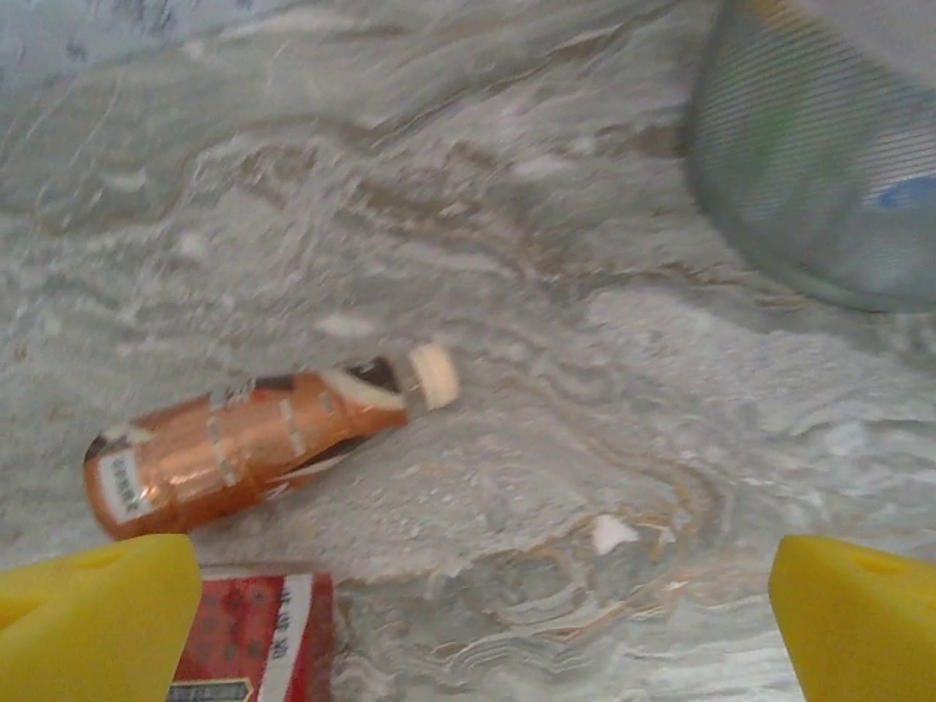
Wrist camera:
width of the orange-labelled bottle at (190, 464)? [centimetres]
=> 5.2 centimetres
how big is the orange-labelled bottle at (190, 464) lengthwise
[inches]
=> 6.5 inches
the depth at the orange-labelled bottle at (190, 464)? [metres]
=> 0.238 metres
